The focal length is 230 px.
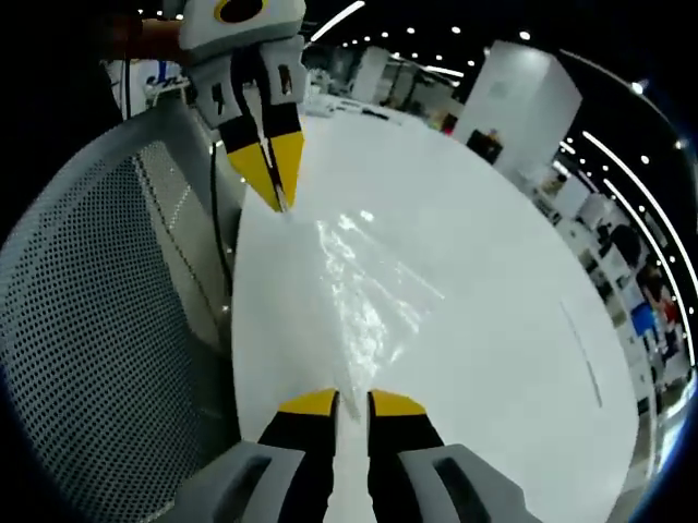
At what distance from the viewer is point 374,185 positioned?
386mm

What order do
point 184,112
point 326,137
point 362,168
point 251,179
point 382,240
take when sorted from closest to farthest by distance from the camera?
point 251,179 → point 184,112 → point 382,240 → point 362,168 → point 326,137

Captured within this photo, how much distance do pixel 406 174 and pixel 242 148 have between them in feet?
1.422

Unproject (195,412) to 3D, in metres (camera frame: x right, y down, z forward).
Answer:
(-0.118, 0.103, 0.124)

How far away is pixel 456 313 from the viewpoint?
0.243 m

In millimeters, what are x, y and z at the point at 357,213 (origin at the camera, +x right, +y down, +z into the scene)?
(10, -90, 313)

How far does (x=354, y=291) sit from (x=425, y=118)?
17.126 feet

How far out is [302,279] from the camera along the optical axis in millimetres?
218

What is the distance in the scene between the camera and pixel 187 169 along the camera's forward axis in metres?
0.178

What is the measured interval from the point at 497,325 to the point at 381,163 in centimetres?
40.5

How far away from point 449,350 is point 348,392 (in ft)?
0.371

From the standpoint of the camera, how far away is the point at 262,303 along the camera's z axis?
0.191 metres

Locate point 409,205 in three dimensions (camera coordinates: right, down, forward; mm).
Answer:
(101, -124, 373)

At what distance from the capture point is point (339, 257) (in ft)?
0.819

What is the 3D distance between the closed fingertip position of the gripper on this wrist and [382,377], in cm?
5.7

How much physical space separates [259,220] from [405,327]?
0.666ft

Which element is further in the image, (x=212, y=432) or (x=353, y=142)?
(x=353, y=142)

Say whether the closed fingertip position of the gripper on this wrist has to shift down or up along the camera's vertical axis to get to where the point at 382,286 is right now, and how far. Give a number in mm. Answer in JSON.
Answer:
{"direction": "up", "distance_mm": 47}

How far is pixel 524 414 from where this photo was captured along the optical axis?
0.173 m

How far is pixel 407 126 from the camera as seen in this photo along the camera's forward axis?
0.978 metres

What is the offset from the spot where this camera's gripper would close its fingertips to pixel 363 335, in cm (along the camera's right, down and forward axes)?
(0.0, -0.5, 7.0)

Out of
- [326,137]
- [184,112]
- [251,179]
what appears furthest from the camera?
[326,137]

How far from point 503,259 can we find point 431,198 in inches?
7.24

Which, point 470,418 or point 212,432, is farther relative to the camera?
point 470,418

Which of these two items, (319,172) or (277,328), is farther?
(319,172)

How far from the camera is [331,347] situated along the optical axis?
18.3cm

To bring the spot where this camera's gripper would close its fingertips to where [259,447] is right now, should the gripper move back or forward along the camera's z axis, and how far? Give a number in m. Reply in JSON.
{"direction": "back", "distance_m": 0.077}
